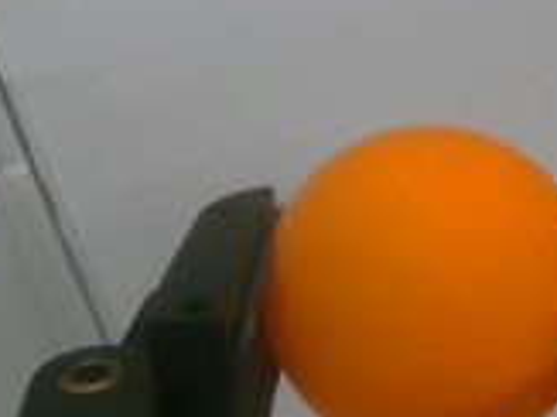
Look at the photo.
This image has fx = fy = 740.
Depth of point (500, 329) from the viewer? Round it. 6 cm
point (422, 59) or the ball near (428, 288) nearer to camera The ball near (428, 288)
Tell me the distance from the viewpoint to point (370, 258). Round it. 6 cm
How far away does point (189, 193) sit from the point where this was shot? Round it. 24 cm
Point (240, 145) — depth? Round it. 25 cm
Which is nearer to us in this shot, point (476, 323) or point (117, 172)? Point (476, 323)
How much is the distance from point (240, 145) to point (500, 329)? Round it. 20 cm
